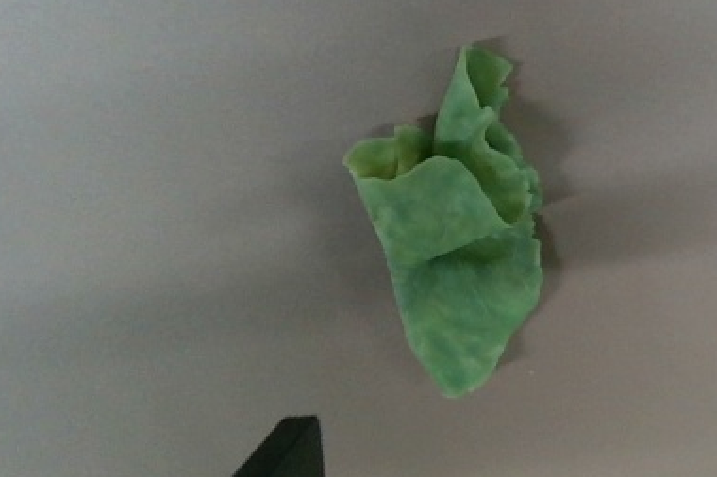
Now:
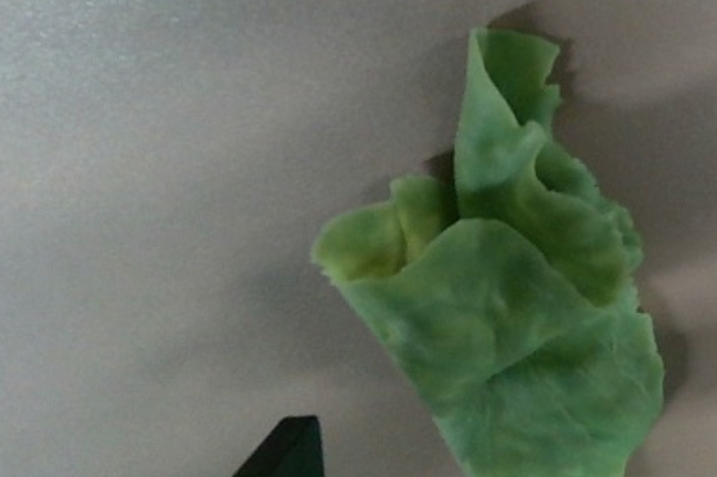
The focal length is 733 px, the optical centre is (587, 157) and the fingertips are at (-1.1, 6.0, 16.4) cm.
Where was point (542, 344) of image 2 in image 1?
[469, 242]
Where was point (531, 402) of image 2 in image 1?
[454, 281]
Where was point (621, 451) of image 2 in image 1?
[506, 329]
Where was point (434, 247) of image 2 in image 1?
[418, 169]
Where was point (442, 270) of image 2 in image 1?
[419, 183]
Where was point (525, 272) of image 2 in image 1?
[468, 194]
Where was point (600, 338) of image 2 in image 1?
[506, 249]
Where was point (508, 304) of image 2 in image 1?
[454, 212]
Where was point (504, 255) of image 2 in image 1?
[457, 181]
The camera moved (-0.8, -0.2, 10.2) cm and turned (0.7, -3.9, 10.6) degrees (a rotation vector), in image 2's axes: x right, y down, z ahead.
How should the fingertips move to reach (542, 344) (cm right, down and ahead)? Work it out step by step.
Same point in image 1: (469, 242)
Lens distortion: small
With the camera's turn undone = (469, 242) rotated by (-0.7, 3.9, -10.6) degrees = (538, 266)
Disparity in y = 266 - 344 = -78 px
Pixels from centre = 266 - 157 = 109 px
Depth = (focal length * move down - pixels from centre * move ahead) / disparity = (733 * (-0.2) - 109 * 10.2) / (-78) = (-146.6 - 1111.8) / (-78) = -1258.4 / (-78) = 16.1 cm
Right of the camera = (x - centre x) * depth / focal length = (542 - 587) * 16.1 / 733 = -1.0 cm
Down from the camera = (y - centre y) * depth / focal length = (344 - 157) * 16.1 / 733 = 4.1 cm
From the fingertips = (right, down, depth) - fingertips = (-1.0, 4.1, 16.1) - (-1.1, 6.0, 16.4) = (0.1, -1.9, -0.3) cm
Between the fingers? no
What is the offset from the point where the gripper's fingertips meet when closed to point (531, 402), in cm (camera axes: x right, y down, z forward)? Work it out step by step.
Same point in image 1: (454, 281)
Lens distortion: small
With the camera's turn undone = (454, 281) rotated by (-0.7, 3.9, -10.6) degrees = (530, 307)
Disparity in y = 307 - 402 = -95 px
Pixels from centre = 307 - 157 = 150 px
Depth = (focal length * move down - pixels from centre * move ahead) / disparity = (733 * (-0.2) - 150 * 10.2) / (-95) = (-146.6 - 1530) / (-95) = -1676.6 / (-95) = 17.6 cm
Right of the camera = (x - centre x) * depth / focal length = (531 - 587) * 17.6 / 733 = -1.3 cm
Down from the camera = (y - centre y) * depth / focal length = (402 - 157) * 17.6 / 733 = 5.9 cm
From the fingertips = (right, down, depth) - fingertips = (-1.3, 5.9, 17.6) - (-1.1, 6.0, 16.4) = (-0.2, -0.1, 1.2) cm
Between the fingers? maybe
